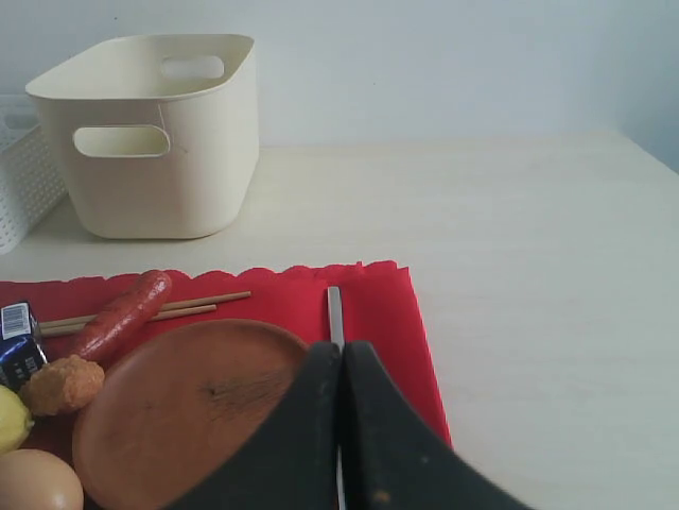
If the photo is revealed on screen with a downward wipe, which of the black barcode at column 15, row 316 or the egg at column 36, row 480 shows up first? Format: JSON
=> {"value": "the black barcode"}
If you faced the camera, which of your ears, left or right, would be farther from the plate at column 187, row 397? Format: JSON
=> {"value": "left"}
Ranked by vertical place in the image, with rank 1 nearest the top edge, which of the black barcode or the egg at column 36, row 480 has the lower-numbered rank? Format: JSON
=> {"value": "the black barcode"}
Of right or left, which half of the picture lacks the black barcode? Format: JSON
=> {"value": "right"}
To move the plate at column 187, row 397 away from the middle of the image, do I slide it right or left? Format: JSON
=> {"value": "left"}
